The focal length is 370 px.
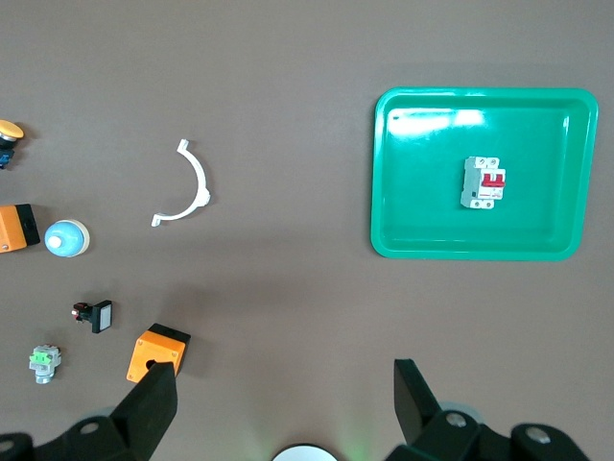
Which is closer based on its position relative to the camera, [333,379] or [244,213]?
[244,213]

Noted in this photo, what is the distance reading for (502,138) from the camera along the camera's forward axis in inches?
23.05

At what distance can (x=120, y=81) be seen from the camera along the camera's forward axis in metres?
0.591

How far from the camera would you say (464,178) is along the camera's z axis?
58.7cm

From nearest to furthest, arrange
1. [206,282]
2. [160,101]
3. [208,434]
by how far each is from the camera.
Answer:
1. [160,101]
2. [206,282]
3. [208,434]

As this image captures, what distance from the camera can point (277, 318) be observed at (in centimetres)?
65.2

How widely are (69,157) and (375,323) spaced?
589mm

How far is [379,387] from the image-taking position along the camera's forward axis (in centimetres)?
66.8

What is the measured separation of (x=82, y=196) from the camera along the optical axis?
24.65 inches

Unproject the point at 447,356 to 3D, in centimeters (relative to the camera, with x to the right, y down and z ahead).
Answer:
(24.4, 22.0, 65.2)

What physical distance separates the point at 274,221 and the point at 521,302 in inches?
17.39

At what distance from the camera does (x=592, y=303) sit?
624 millimetres

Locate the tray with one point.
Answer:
(402, 221)

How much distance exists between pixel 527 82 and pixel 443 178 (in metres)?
0.190

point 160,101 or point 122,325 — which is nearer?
point 160,101

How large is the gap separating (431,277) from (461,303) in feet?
0.234

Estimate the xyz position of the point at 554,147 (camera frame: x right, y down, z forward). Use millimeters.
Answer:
(389, -134, 584)

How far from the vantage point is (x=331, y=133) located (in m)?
0.594
